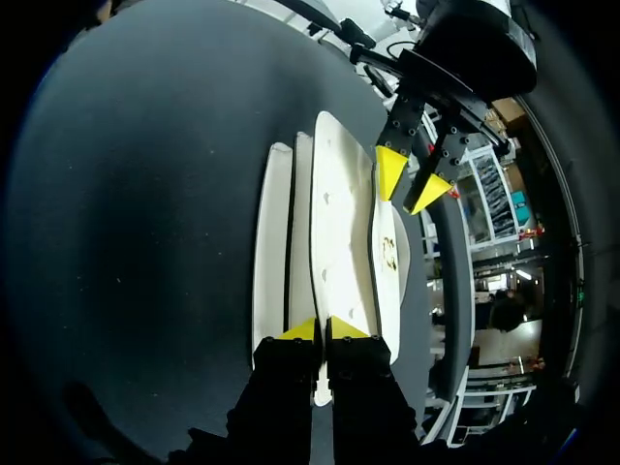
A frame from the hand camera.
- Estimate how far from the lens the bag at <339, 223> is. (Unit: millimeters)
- Somewhere near 129mm.
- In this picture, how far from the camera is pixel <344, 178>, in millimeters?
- 139mm from the camera.
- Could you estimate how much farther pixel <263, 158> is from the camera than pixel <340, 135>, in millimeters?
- 23mm behind.
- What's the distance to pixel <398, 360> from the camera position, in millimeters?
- I'd estimate 266mm.
